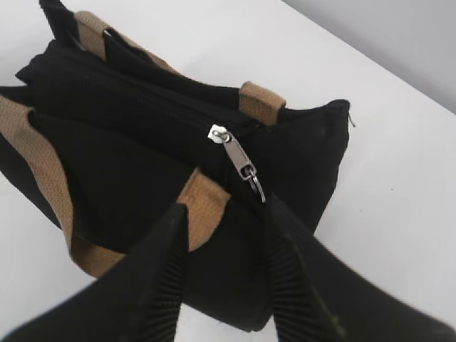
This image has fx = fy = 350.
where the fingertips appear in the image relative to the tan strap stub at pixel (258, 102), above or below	below
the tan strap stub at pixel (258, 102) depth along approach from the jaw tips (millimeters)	69
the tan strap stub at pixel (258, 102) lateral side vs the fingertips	right
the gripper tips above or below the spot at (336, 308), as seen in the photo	above
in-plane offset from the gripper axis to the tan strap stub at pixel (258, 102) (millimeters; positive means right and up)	18, 26
